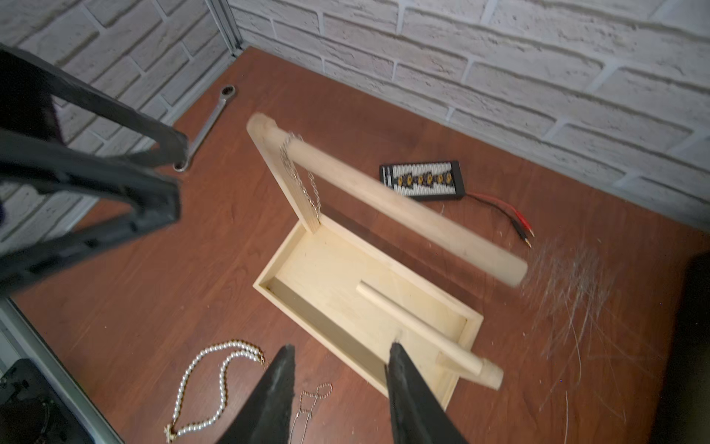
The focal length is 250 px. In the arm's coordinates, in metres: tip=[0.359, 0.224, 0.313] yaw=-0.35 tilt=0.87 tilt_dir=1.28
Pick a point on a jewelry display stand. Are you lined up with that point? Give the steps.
Jewelry display stand: pixel (348, 293)
Going straight down, the gripper lands at: (356, 340)
Error right in the image ≈ -0.013 m
Error up in the image ≈ 0.064 m
Image right, in the arm's axes = (cos(yaw), sin(yaw)) = (cos(-0.35), sin(-0.35)) = (0.939, -0.343)
Image up, in the arm's axes = (-sin(yaw), cos(yaw)) = (0.343, 0.939)
Move = error right * image right + error up * image up = -0.013 * (0.939, -0.343) + 0.064 * (0.343, 0.939) = (0.010, 0.065) m
Goal = tip + move = (0.359, 0.224) + (0.010, 0.065) = (0.369, 0.289) m
Distance to move = sqrt(0.010^2 + 0.065^2) = 0.066 m
Lined up (within 0.02 m)? 0.066 >= 0.02, so no
